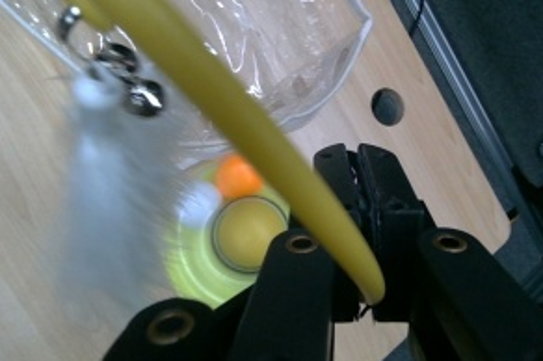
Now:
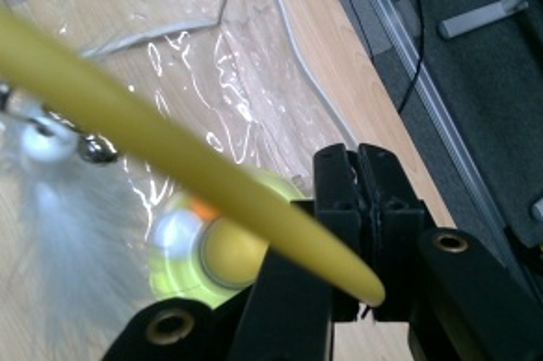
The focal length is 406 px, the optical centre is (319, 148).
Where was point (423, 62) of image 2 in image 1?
[426, 0]
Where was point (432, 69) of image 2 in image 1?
[435, 7]
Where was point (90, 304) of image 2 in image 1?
[90, 211]
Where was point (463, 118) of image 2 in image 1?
[469, 57]
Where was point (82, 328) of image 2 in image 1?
[85, 235]
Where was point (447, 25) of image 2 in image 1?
out of view
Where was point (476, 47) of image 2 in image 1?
out of view
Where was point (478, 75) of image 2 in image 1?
[484, 12]
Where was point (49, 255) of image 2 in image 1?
[44, 162]
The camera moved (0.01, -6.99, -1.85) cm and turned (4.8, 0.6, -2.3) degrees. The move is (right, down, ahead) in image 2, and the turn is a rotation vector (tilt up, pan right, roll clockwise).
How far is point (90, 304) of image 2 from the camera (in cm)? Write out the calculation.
In image 1: (90, 211)
Lens distortion: small
Without the rotation = (90, 211) rotated by (-4.8, -0.6, 2.3) degrees = (78, 237)
Disparity in y = 237 - 304 = -67 px
Pixels from centre = 237 - 148 = 89 px
Depth = (focal length × move down - pixels from centre × move ahead) / disparity = (406 × (-6.99) - 89 × (-1.85)) / (-67) = (-2837.94 - (-164.65)) / (-67) = -2673.29 / (-67) = 39.9 cm
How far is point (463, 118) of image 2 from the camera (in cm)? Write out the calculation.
In image 1: (469, 57)
Lens distortion: small
Without the rotation = (469, 57) rotated by (-4.8, -0.6, 2.3) degrees = (465, 98)
Disparity in y = 98 - 118 = -20 px
Pixels from centre = 98 - 148 = -50 px
Depth = (focal length × move down - pixels from centre × move ahead) / disparity = (406 × (-6.99) - (-50) × (-1.85)) / (-20) = (-2837.94 - 92.5) / (-20) = -2930.44 / (-20) = 146.5 cm
